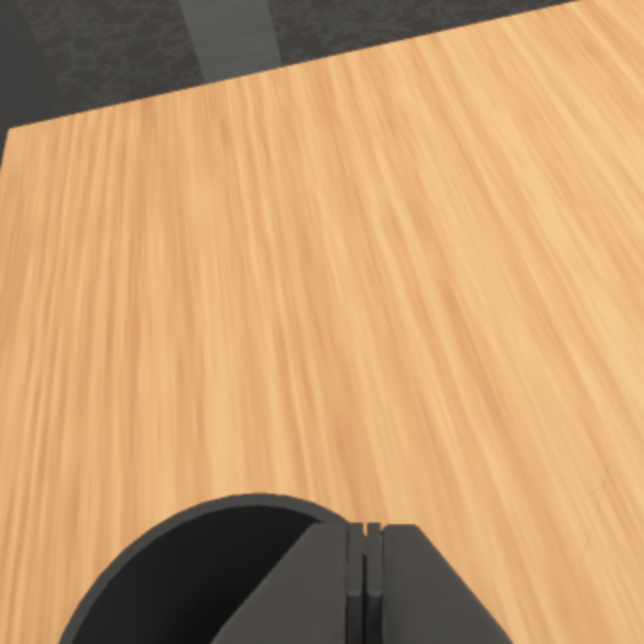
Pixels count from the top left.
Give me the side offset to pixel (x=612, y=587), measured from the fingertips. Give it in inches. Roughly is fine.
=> Right by 3 in
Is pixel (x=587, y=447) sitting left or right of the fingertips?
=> Right
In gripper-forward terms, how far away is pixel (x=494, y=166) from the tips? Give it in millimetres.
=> 289 mm
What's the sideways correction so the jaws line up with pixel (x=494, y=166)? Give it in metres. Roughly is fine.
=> Right by 0.07 m
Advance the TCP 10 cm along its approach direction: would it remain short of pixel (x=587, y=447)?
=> Yes
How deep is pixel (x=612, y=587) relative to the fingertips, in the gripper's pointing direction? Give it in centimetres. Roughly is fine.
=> 11 cm
